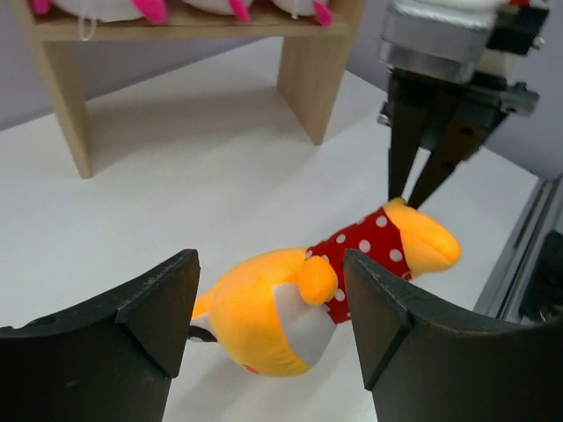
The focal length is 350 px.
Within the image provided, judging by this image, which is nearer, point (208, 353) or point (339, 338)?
point (208, 353)

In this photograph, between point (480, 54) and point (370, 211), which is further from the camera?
point (370, 211)

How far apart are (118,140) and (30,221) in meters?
0.188

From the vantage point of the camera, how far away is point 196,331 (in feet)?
0.827

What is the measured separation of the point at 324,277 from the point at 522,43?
0.147 metres

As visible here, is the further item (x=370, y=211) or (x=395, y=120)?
(x=370, y=211)

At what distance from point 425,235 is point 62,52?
492mm

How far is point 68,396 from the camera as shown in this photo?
0.062 m

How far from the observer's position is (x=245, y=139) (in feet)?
2.019

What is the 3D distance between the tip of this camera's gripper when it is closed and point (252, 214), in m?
0.364

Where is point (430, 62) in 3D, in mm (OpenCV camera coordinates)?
(62, -65, 145)

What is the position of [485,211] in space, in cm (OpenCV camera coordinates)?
(35.2, -0.8, 59.7)

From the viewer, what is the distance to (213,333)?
24.8 cm

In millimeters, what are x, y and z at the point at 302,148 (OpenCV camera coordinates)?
(33, -123, 626)

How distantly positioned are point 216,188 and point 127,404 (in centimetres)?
46.3

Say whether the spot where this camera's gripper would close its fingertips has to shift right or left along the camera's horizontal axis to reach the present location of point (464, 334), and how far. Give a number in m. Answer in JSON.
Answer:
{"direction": "right", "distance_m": 0.032}

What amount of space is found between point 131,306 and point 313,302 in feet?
0.461

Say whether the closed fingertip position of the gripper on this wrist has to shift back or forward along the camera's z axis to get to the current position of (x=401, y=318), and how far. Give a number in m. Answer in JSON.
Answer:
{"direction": "back", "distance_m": 0.075}

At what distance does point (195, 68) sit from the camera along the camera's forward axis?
29.15 inches

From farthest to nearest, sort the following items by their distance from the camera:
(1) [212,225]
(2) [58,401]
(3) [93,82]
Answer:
1. (3) [93,82]
2. (1) [212,225]
3. (2) [58,401]

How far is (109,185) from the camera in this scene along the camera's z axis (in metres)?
0.502

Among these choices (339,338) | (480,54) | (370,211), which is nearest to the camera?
(480,54)

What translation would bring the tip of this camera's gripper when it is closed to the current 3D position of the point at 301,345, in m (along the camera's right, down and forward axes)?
(0.017, 0.070, 0.078)

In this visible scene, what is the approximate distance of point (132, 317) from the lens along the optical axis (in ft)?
0.273

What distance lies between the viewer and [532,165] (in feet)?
2.377

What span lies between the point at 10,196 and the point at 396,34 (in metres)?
0.530

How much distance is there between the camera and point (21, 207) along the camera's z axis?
45.4cm
